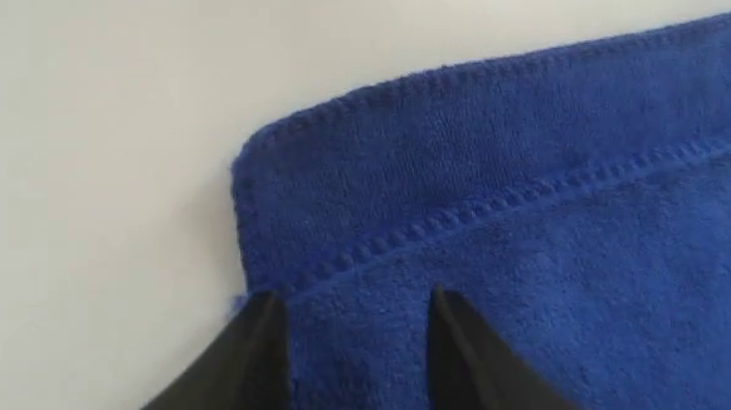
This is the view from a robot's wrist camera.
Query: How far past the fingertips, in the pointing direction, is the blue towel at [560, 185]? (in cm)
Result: I'd say 6.1 centimetres.
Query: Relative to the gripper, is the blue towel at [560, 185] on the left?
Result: no
